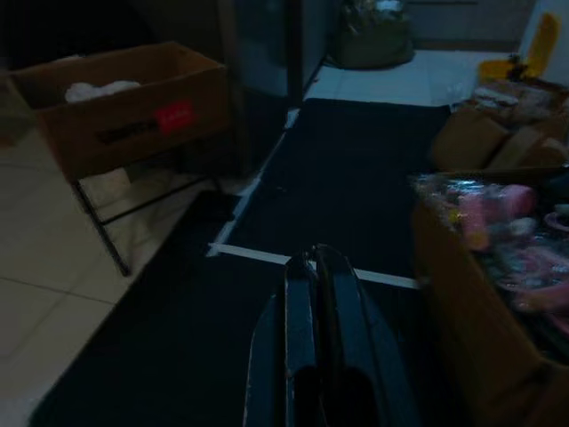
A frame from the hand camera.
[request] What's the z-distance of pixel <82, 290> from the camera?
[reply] Looks like 110.1 centimeters.
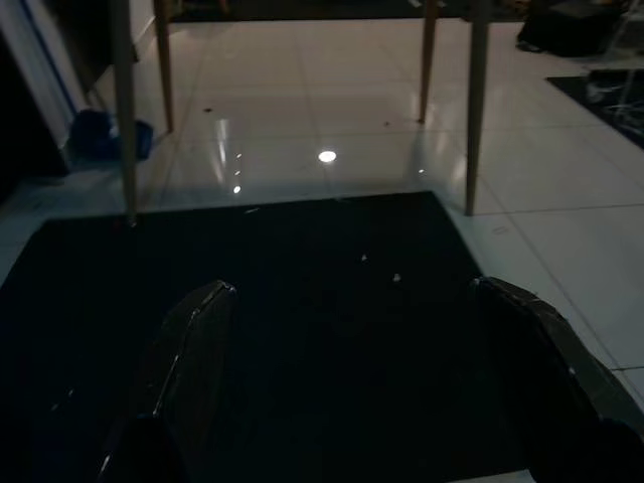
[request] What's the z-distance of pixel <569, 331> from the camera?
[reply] Looks like 8.0 centimeters.
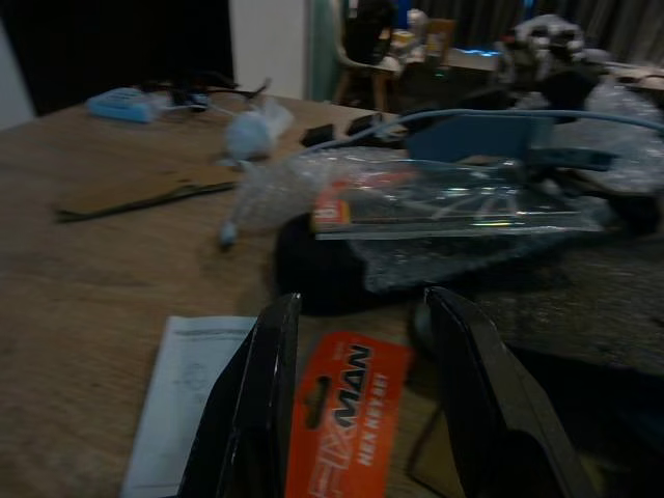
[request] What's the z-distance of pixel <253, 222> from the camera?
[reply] Looks like 30.6 centimeters.
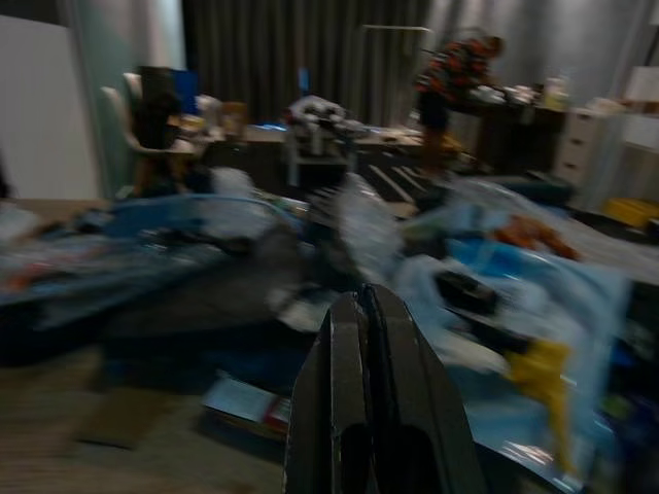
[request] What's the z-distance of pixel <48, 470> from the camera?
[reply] Looks like 25.8 centimeters.
